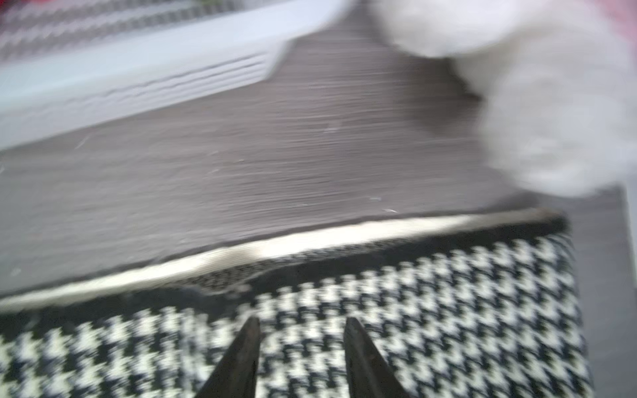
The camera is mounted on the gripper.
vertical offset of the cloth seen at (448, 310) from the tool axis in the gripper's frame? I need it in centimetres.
down 9
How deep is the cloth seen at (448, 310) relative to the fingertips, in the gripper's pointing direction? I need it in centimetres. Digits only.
8
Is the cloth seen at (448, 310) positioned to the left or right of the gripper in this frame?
right
